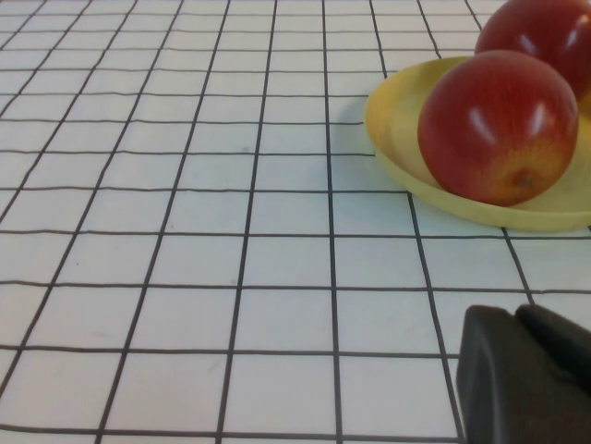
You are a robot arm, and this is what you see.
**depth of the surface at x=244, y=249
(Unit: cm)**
It's roughly 30.3 centimetres from the lens.

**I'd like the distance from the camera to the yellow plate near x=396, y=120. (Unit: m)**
About 0.389 metres from the camera.

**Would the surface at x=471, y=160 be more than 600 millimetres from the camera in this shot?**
no

